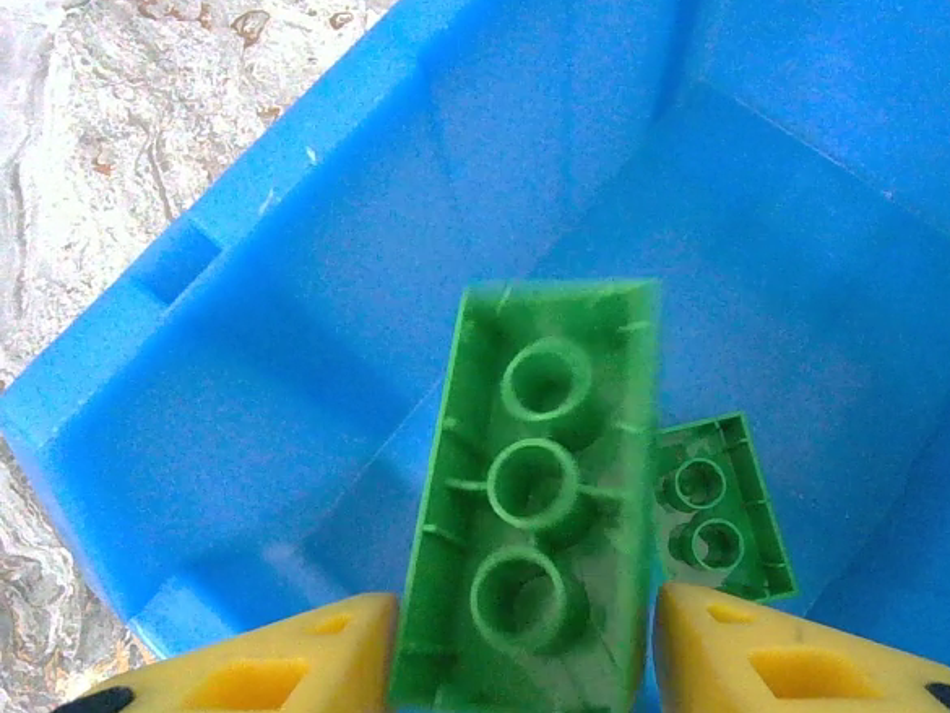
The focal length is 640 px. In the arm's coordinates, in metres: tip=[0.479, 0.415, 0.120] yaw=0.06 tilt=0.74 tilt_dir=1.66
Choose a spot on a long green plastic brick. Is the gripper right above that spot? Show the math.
Long green plastic brick: pixel (530, 509)
Where the gripper would land: (529, 619)
Gap right in the image ≈ 0.000 m
Gap up in the image ≈ 0.015 m
Image right, in the arm's axes = (cos(yaw), sin(yaw)) = (cos(0.06), sin(0.06)) = (0.998, 0.060)
Image up, in the arm's axes = (-sin(yaw), cos(yaw)) = (-0.060, 0.998)
Move = gap right × image right + gap up × image up = 0.000 × (0.998, 0.060) + 0.015 × (-0.060, 0.998) = (-0.001, 0.015) m
Target = tip + move = (0.479, 0.415) + (-0.001, 0.015) = (0.478, 0.430) m
Distance to move = √((-0.001)² + 0.015²) = 0.015 m
Lined up (within 0.02 m)? 0.015 < 0.02, so yes
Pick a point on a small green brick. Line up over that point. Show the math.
Small green brick: pixel (715, 509)
Where the gripper would land: (529, 619)
Gap right in the image ≈ 0.047 m
Gap up in the image ≈ 0.021 m
Image right, in the arm's axes = (cos(yaw), sin(yaw)) = (cos(0.06), sin(0.06)) = (0.998, 0.060)
Image up, in the arm's axes = (-sin(yaw), cos(yaw)) = (-0.060, 0.998)
Move = gap right × image right + gap up × image up = 0.047 × (0.998, 0.060) + 0.021 × (-0.060, 0.998) = (0.046, 0.024) m
Target = tip + move = (0.479, 0.415) + (0.046, 0.024) = (0.525, 0.439) m
Distance to move = √(0.046² + 0.024²) = 0.052 m
Lined up before the move (within 0.02 m)? 0.052 ≥ 0.02, so no
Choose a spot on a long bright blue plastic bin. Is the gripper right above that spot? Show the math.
Long bright blue plastic bin: pixel (244, 362)
Where the gripper would land: (529, 619)
Gap right in the image ≈ -0.050 m
Gap up in the image ≈ 0.042 m
Image right, in the arm's axes = (cos(yaw), sin(yaw)) = (cos(0.06), sin(0.06)) = (0.998, 0.060)
Image up, in the arm's axes = (-sin(yaw), cos(yaw)) = (-0.060, 0.998)
Move = gap right × image right + gap up × image up = -0.050 × (0.998, 0.060) + 0.042 × (-0.060, 0.998) = (-0.052, 0.039) m
Target = tip + move = (0.479, 0.415) + (-0.052, 0.039) = (0.427, 0.454) m
Distance to move = √((-0.052)² + 0.039²) = 0.065 m
Lined up (within 0.02 m)? 0.065 ≥ 0.02, so no
